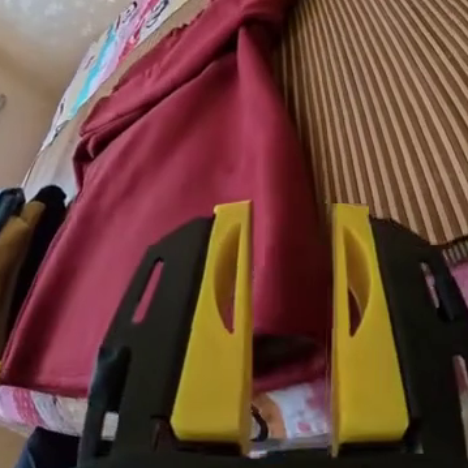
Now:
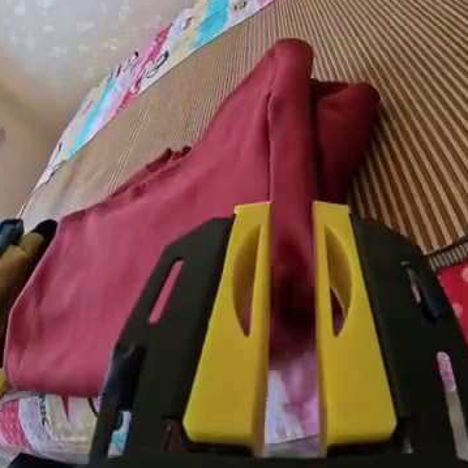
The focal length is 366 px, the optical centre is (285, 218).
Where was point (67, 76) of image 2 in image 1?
[65, 33]
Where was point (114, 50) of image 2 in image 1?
[111, 2]
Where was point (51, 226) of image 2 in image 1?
[53, 191]
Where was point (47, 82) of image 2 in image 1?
[45, 43]
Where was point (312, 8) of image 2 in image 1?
out of view
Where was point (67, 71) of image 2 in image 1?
[65, 29]
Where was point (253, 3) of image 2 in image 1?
out of view
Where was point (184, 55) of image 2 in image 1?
out of view
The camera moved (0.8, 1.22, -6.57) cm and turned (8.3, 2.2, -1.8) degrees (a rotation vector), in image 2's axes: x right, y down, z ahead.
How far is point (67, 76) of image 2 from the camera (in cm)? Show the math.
Match in image 1: (65, 33)
Lens distortion: too large to triangulate
Estimated depth: about 221.0 cm
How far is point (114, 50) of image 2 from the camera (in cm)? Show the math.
Match in image 1: (111, 2)
Lens distortion: too large to triangulate
Estimated depth: about 212.2 cm
